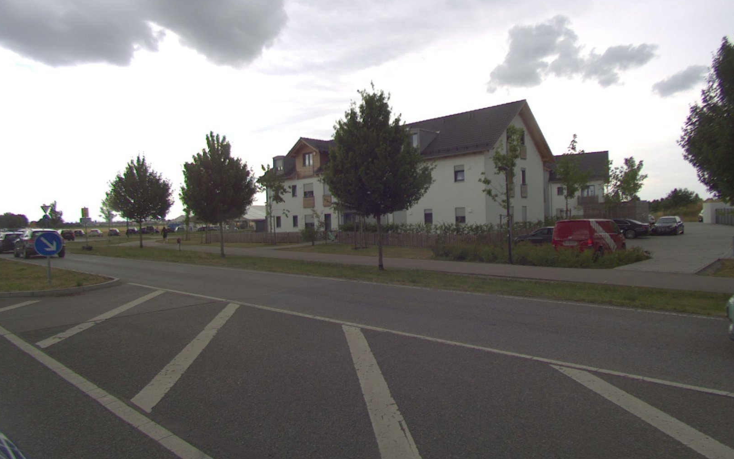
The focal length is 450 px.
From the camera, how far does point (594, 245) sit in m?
19.6

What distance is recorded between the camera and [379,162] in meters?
16.3

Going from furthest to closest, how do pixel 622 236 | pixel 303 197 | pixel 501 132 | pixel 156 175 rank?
pixel 303 197
pixel 156 175
pixel 501 132
pixel 622 236

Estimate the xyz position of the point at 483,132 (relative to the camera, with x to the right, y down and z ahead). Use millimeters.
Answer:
(8210, -6614, 31724)

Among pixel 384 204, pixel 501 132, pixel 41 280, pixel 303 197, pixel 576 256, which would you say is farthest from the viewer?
pixel 303 197

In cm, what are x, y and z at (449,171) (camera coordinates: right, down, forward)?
(585, -401, 3205)

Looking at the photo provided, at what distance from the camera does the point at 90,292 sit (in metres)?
11.2

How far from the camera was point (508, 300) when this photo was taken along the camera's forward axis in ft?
28.9

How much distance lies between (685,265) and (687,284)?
5297mm

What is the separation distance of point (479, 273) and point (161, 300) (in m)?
11.5

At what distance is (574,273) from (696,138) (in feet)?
22.7

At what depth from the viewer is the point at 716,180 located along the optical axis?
418 inches

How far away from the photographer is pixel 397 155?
17.6 m

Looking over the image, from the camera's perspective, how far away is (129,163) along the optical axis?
33623 mm

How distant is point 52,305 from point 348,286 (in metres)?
6.22

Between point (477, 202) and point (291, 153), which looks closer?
point (477, 202)

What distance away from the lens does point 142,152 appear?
34503mm

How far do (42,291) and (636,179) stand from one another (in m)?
48.2

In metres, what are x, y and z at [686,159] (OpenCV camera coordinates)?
(7.97, -1.70, 11.29)

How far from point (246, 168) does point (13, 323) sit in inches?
799

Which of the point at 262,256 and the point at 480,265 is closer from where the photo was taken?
the point at 480,265

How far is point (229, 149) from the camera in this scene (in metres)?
25.7

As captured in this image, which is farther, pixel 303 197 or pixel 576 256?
pixel 303 197
